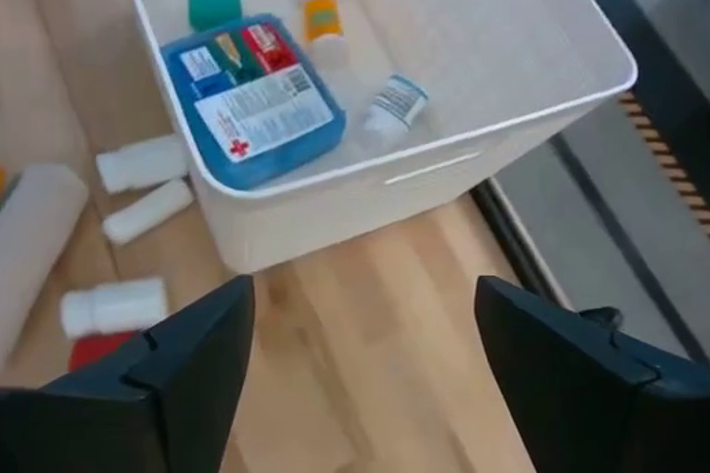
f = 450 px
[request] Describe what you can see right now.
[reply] My two dark gripper fingers are over a wooden surface, with white bottles and a red item on the left and a white bin above holding a blue first-aid-style pack and a few small containers.
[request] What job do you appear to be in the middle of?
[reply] I seem to be sorting small bottles and other items between the table and a bin.
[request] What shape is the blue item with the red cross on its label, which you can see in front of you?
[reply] Rectangular with rounded corners
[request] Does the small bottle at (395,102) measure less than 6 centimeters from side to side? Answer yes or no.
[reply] Yes
